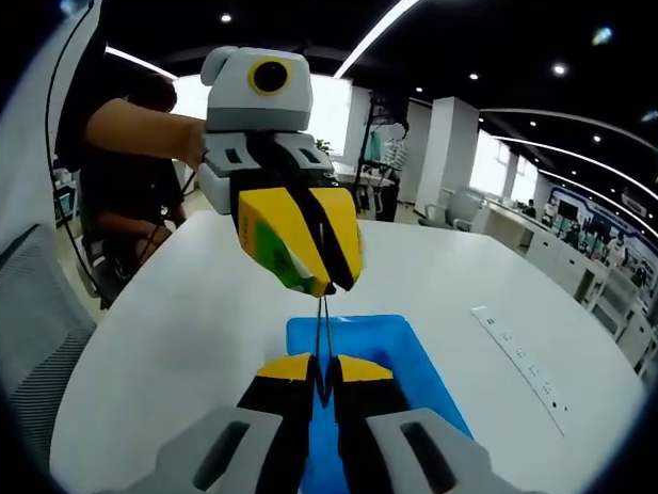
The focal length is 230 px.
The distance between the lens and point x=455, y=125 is 319.1 centimeters.
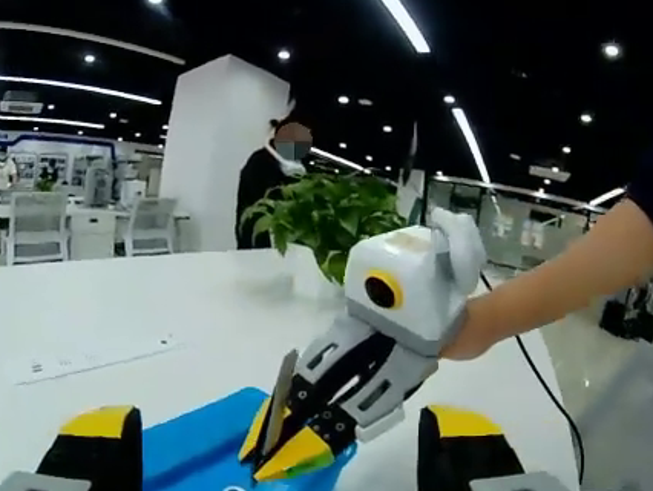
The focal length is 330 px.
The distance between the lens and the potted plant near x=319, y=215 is 72.9 centimeters.
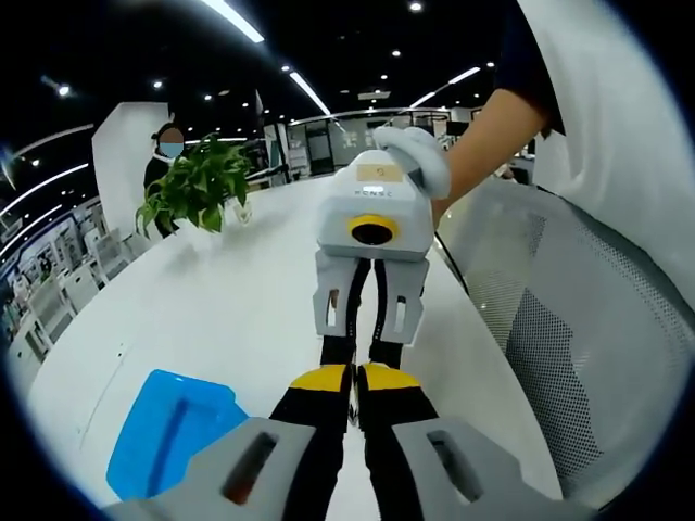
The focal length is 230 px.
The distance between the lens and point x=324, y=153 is 518.3 centimeters.
